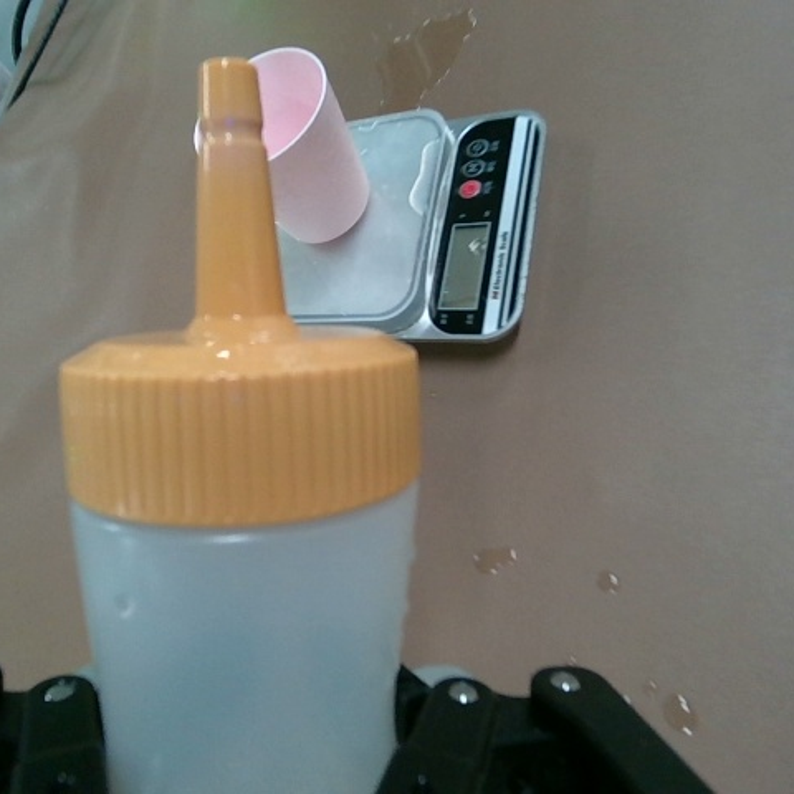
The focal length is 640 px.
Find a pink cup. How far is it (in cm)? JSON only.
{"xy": [318, 174], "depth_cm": 32.6}
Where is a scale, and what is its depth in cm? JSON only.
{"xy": [432, 265], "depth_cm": 36.3}
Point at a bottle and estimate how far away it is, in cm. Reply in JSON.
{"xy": [245, 445], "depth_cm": 7.8}
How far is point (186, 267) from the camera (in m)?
0.486
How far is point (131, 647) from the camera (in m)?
0.089
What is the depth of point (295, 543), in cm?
8.3
